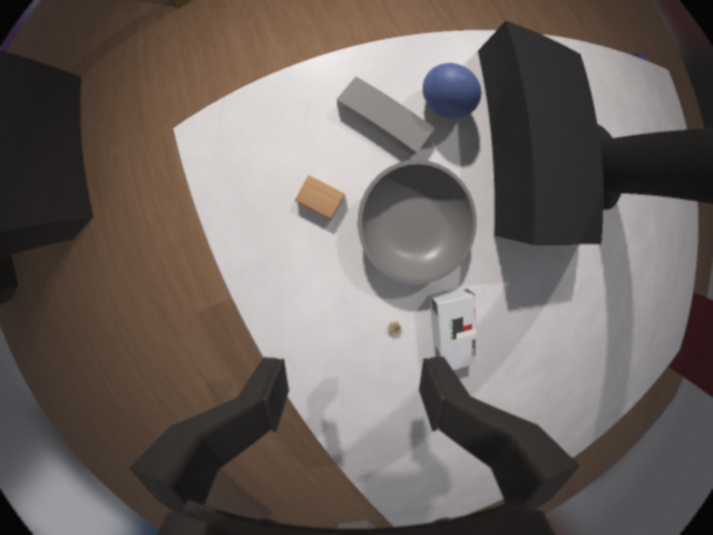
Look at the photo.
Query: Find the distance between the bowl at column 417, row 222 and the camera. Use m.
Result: About 0.184 meters.
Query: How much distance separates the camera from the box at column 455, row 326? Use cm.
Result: About 18.5 centimeters.
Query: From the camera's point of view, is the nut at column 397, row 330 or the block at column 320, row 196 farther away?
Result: The nut.
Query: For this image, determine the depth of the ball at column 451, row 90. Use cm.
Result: About 13.1 centimeters.
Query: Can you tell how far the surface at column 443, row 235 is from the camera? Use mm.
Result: About 185 millimeters.
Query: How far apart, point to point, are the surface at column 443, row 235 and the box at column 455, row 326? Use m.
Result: About 0.069 meters.
